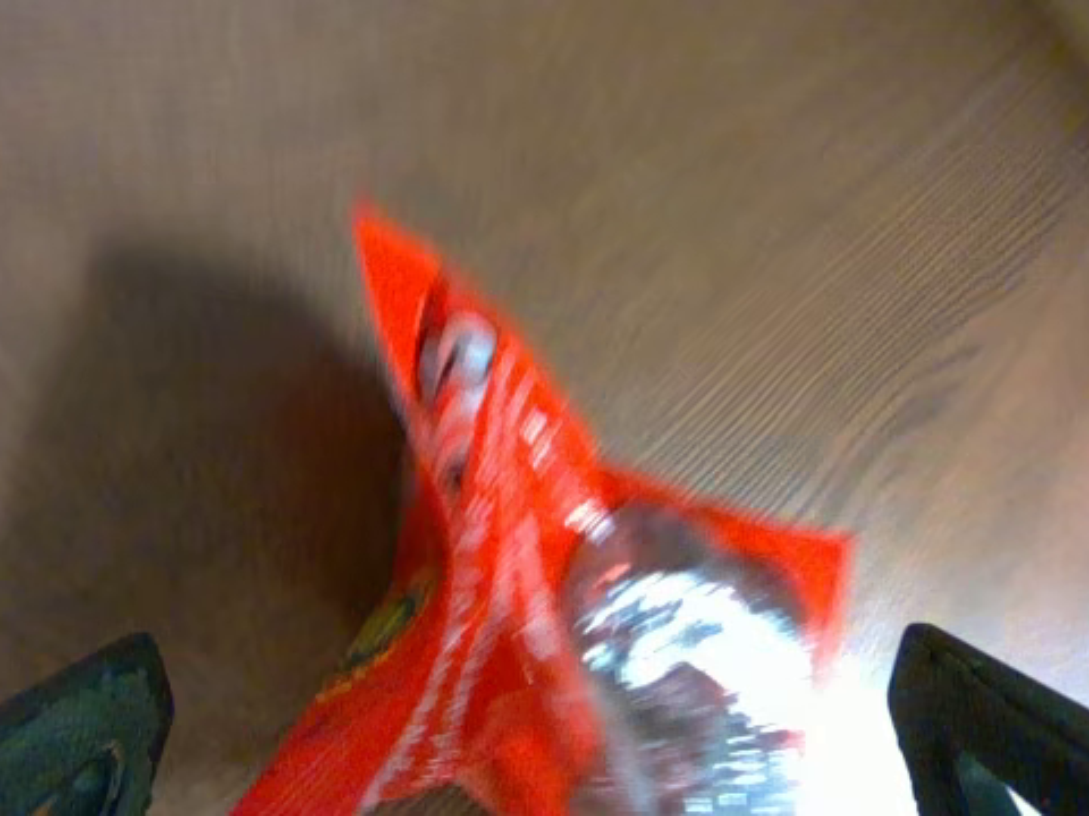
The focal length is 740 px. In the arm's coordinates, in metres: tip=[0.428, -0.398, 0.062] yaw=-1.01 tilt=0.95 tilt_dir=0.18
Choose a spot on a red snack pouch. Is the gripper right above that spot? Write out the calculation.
Red snack pouch: at (591, 656)
Where the gripper would land: (471, 676)
Gap right in the image ~ 0.030 m
Gap up in the image ~ 0.006 m
Image right, in the arm's axes = (cos(yaw), sin(yaw)) = (cos(-1.01), sin(-1.01)) = (0.532, -0.847)
Image up, in the arm's axes = (-sin(yaw), cos(yaw)) = (0.847, 0.532)
Move = gap right * image right + gap up * image up = 0.030 * (0.532, -0.847) + 0.006 * (0.847, 0.532) = (0.021, -0.022) m
Target = tip + move = (0.428, -0.398) + (0.021, -0.022) = (0.449, -0.420) m
Distance to move = sqrt(0.021**2 + (-0.022)**2) = 0.030 m
Lined up (within 0.02 m)? 0.030 >= 0.02, so no
